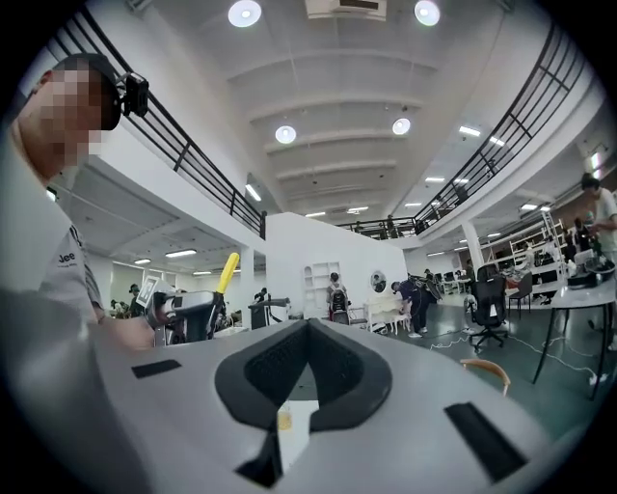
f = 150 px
How far back from the lens is the spot at pixel (200, 152)? (Unit: m) Reply in plain English. Answer: The spot at pixel (200, 152) sits 1.89m from the camera.
How far is the spot at pixel (324, 252) away from the spot at pixel (350, 234)? (Unit: m) Reply in plain English. Answer: The spot at pixel (324, 252) and the spot at pixel (350, 234) sit about 0.86m from each other.
From where this photo was taken, how far away is the spot at pixel (228, 297)? (Unit: m) Reply in plain English. Answer: The distance from the camera to the spot at pixel (228, 297) is 6.26m.
